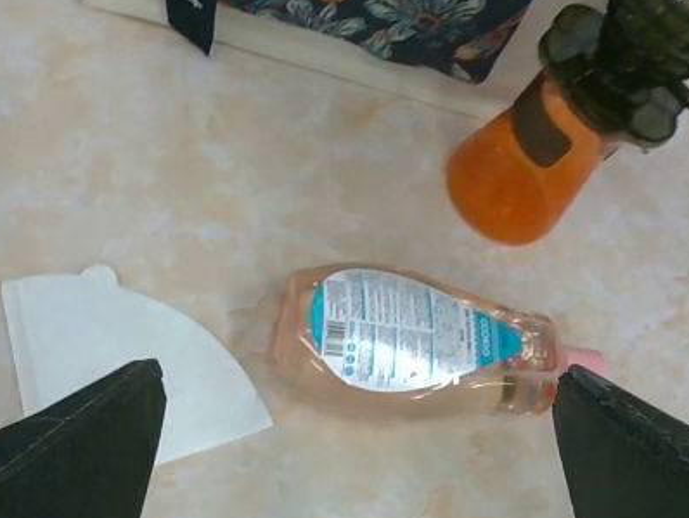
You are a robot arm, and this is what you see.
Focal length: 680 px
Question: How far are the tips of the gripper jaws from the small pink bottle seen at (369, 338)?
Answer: 0.205 m

